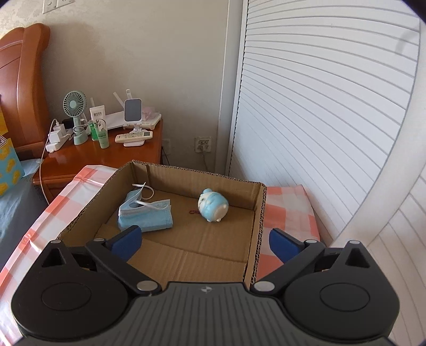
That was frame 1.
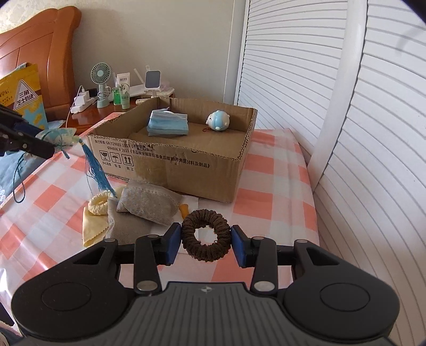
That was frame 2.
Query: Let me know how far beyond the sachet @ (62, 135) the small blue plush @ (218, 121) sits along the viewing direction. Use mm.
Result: 245 millimeters
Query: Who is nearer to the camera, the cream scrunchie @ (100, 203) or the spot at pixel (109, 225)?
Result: the spot at pixel (109, 225)
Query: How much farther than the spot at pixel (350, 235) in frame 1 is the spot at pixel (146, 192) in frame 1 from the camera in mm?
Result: 142 millimeters
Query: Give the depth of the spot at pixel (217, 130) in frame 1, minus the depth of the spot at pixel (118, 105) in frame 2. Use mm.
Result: 179 millimeters
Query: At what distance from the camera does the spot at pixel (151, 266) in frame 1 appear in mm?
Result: 256 millimeters
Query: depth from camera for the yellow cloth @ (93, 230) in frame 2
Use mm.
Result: 227 millimeters
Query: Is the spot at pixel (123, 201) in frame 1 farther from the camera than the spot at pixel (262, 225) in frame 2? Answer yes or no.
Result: yes
